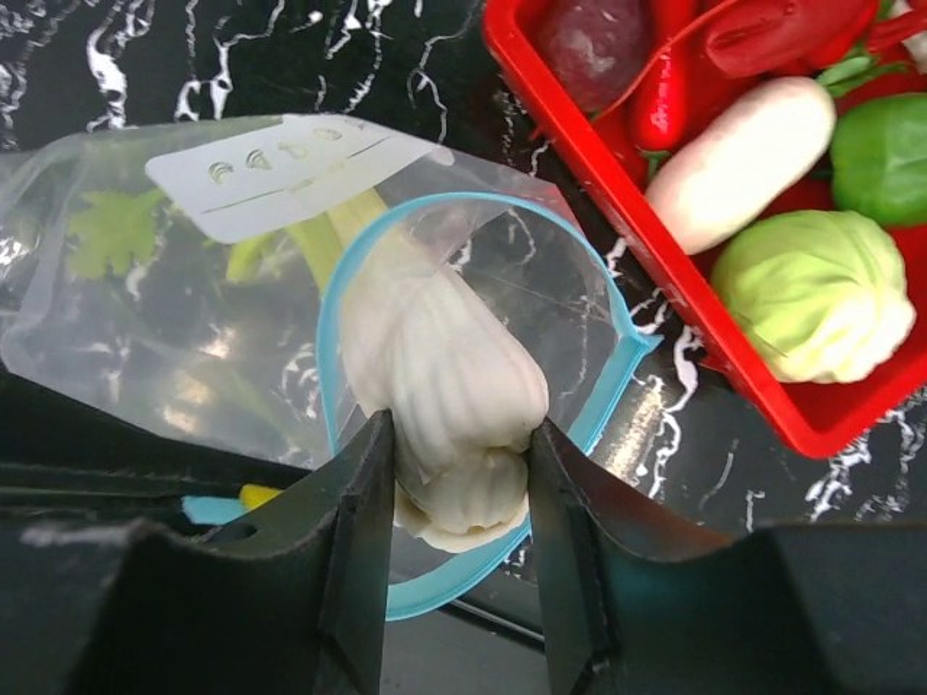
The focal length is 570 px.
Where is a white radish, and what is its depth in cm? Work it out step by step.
Pixel: (764, 144)
Edges: (712, 122), (776, 195)
Size in the image = sqrt((776 - 712)^2 + (195 - 122)^2) = 97 px
Actual size ≈ 5.3 cm
Distance = focal length * actual size / size in the image = 570 * 5.3 / 97 = 31.1 cm
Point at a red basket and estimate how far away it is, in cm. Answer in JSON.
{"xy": [819, 419], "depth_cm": 30.7}
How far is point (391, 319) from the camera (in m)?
0.151
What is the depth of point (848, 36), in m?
0.291
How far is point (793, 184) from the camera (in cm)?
34.4
